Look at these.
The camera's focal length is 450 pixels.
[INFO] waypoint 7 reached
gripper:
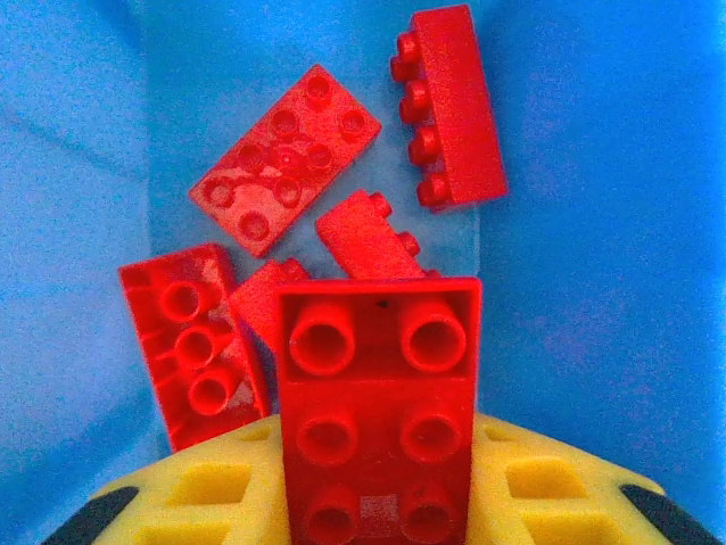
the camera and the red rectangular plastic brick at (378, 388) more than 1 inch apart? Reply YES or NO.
YES
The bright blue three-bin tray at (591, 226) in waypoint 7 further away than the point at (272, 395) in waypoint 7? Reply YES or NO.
NO
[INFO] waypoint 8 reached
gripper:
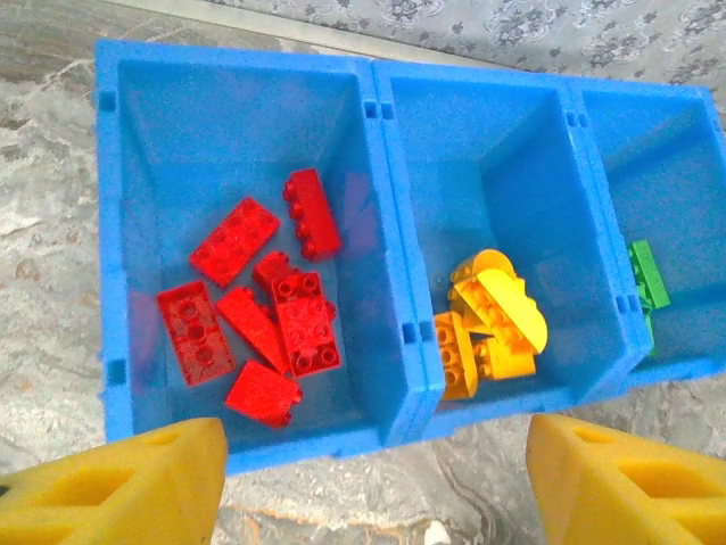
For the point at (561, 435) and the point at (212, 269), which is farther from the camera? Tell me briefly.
The point at (212, 269) is further.
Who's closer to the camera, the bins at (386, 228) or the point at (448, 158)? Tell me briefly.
The bins at (386, 228) is closer to the camera.
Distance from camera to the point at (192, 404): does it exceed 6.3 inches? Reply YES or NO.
YES
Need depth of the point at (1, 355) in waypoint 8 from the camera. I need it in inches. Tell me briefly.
Estimated at 11.0 inches.
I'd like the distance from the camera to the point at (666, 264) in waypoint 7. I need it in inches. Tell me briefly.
Around 3.3 inches.
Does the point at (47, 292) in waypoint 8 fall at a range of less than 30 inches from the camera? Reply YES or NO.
YES
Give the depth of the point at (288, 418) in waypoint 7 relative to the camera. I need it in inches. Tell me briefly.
Depth: 2.7 inches.
